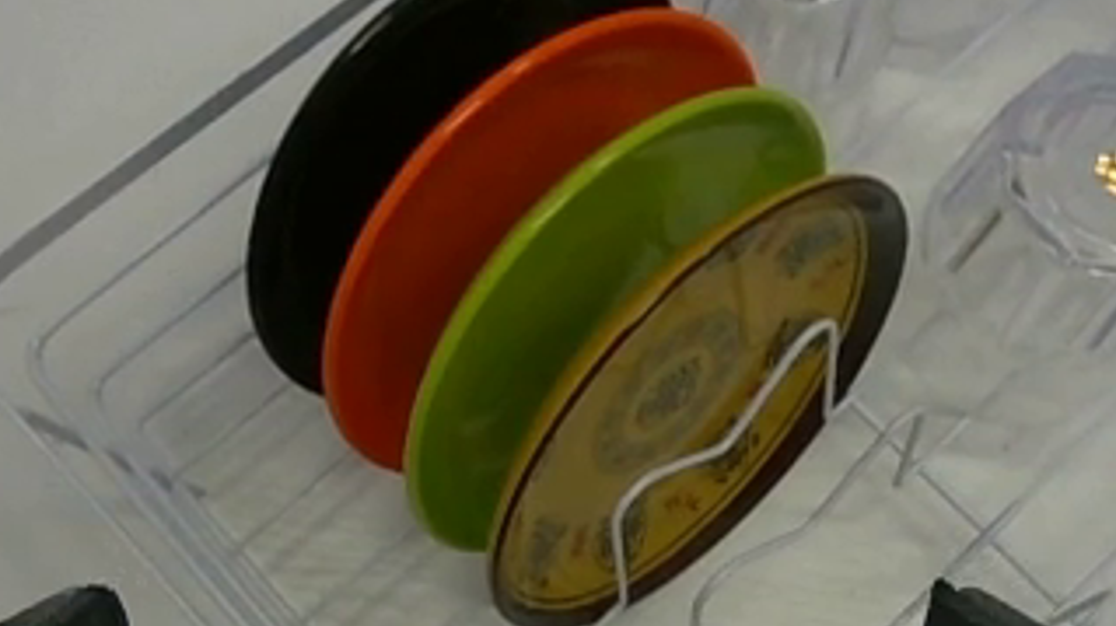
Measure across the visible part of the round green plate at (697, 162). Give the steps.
Physical size ≈ 13.1 cm
Edges: (411, 486), (766, 91)
Apparent size = √((766 − 411)² + (486 − 91)²) = 531 px
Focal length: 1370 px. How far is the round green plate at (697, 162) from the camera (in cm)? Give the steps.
Depth = focal length × physical size / apparent size = 1370 × 13.1 / 531 = 33.8 cm
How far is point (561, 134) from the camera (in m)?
0.334
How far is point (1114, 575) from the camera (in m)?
0.435
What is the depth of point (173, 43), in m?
0.477
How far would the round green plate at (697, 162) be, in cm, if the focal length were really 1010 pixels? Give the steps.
Depth = focal length × physical size / apparent size = 1010 × 13.1 / 531 = 24.9 cm
